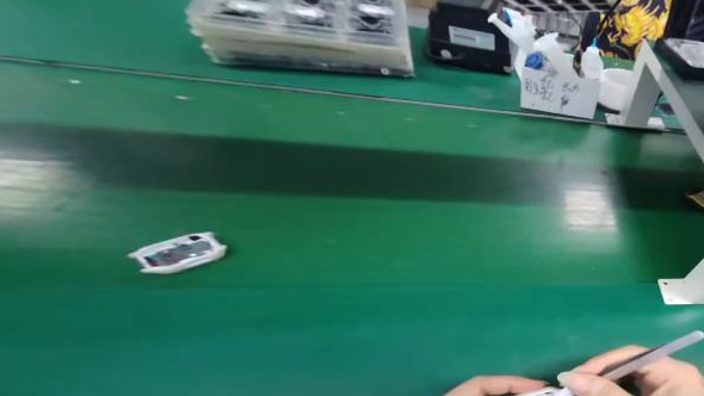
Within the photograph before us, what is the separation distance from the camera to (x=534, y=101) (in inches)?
23.19

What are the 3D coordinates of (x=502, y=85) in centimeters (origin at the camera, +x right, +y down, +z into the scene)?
(21.0, -25.7, 68.3)

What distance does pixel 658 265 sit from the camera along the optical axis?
31.4cm

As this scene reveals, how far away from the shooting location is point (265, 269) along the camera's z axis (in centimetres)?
43.1

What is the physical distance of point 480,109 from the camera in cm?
62.8

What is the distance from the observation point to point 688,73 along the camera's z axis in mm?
377

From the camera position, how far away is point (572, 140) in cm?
55.5

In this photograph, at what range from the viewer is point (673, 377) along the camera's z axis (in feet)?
0.533

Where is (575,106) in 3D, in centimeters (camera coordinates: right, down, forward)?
(28.5, -20.5, 56.6)

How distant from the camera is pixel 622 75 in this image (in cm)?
55.8

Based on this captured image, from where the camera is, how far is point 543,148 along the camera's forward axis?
1.780 feet

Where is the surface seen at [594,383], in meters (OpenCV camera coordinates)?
(0.115, 0.145, 0.186)
